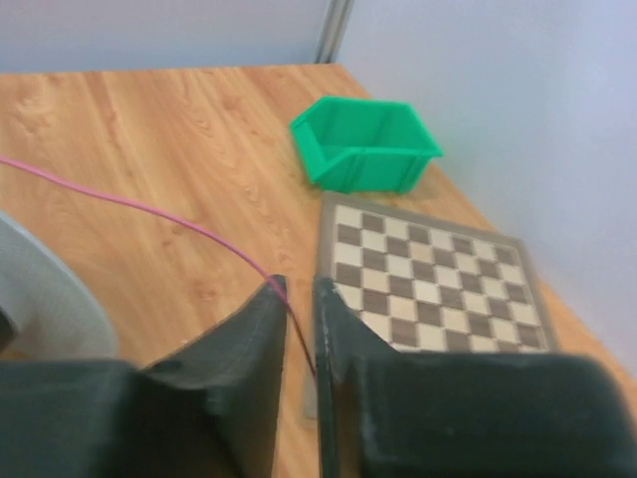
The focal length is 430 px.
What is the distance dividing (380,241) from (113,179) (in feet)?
1.059

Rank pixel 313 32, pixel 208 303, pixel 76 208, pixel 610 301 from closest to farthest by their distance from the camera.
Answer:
1. pixel 208 303
2. pixel 76 208
3. pixel 610 301
4. pixel 313 32

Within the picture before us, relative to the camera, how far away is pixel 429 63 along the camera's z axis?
26.13 inches

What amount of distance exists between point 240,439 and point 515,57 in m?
0.614

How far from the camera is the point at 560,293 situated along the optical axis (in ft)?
1.874

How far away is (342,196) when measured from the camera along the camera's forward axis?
1.801 feet

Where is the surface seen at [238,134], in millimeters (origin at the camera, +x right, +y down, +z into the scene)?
(-115, -150, 613)

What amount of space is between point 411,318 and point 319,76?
0.521 metres

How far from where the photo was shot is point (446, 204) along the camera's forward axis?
0.639m

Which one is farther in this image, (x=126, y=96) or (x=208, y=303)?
(x=126, y=96)

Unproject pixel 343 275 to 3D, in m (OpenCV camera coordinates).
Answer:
(0.027, 0.039, 0.464)

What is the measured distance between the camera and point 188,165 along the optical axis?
545 mm

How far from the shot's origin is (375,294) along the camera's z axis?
46.0cm

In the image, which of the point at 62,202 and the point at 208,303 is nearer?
the point at 208,303

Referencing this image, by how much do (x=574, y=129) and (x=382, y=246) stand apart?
0.271m

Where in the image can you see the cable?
[97,194]

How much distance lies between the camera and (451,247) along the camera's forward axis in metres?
0.543

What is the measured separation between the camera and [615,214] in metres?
0.495
